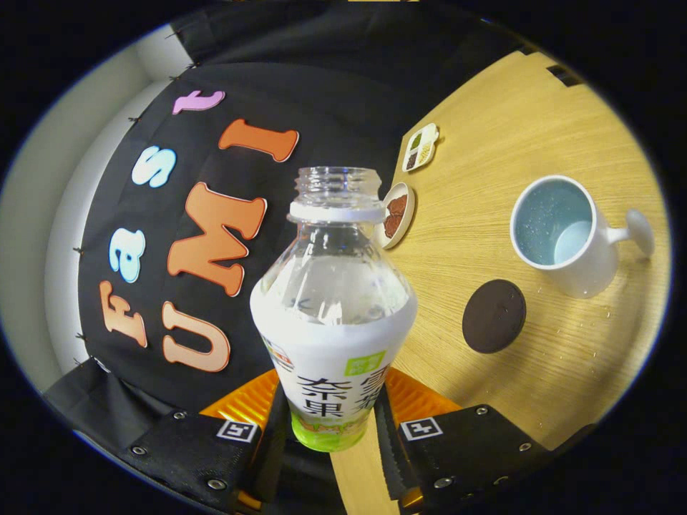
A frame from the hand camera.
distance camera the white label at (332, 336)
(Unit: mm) Roughly 67 mm
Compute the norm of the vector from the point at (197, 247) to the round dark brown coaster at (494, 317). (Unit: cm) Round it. Roughly 81 cm
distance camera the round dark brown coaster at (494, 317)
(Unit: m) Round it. Roughly 0.28 m
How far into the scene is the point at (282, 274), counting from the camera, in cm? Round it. Roughly 8 cm
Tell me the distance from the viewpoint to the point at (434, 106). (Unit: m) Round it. Roughly 0.85 m
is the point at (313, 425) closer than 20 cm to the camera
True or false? True
